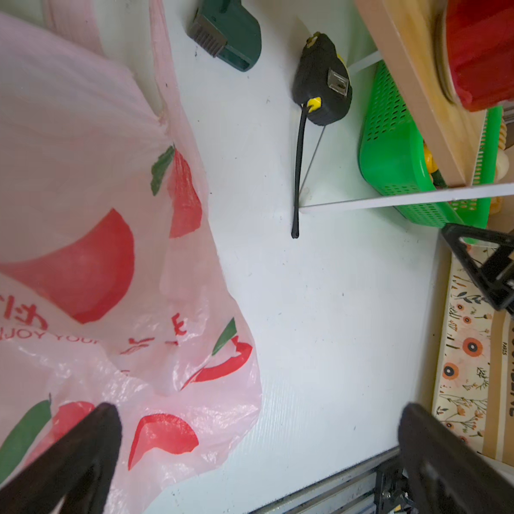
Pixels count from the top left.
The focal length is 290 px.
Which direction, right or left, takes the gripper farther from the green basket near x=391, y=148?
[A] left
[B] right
A
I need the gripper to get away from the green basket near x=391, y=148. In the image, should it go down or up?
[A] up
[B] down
B
